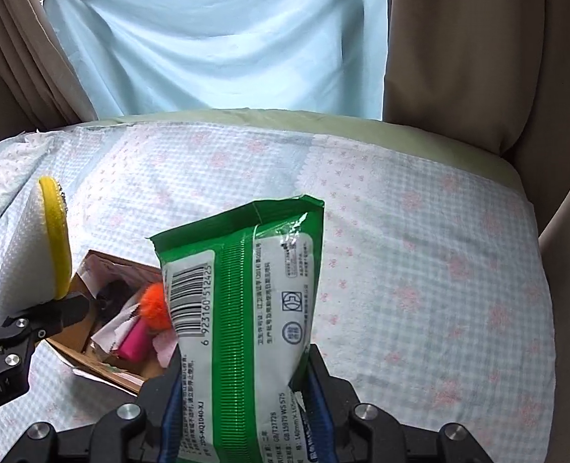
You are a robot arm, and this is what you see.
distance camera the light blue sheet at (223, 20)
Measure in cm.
about 81.6 centimetres
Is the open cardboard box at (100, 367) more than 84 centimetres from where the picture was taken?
no
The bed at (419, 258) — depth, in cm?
about 49.1 centimetres
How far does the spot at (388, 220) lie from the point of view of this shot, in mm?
about 544 millimetres
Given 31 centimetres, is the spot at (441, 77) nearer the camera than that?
no
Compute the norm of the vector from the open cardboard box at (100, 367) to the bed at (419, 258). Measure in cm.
about 52.4 centimetres
